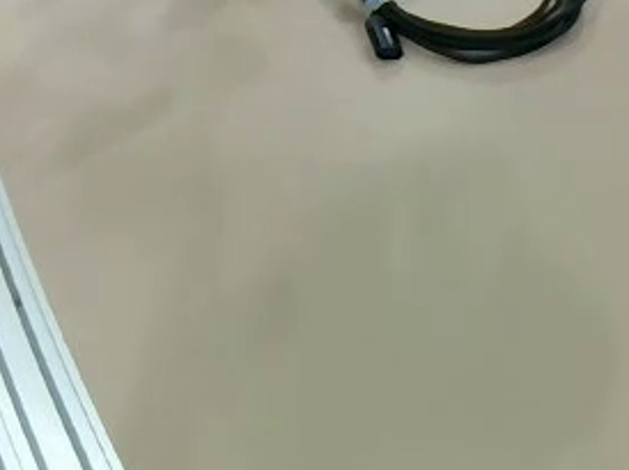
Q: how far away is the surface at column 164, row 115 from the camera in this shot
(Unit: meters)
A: 0.519 m.
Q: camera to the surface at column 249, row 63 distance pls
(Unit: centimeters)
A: 53.4 cm.
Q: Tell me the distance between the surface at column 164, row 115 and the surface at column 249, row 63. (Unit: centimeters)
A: 6.5 cm.
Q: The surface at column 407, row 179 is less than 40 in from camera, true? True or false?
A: True.
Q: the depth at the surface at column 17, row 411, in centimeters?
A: 58.2 cm.
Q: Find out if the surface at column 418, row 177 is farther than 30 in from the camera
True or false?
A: False.
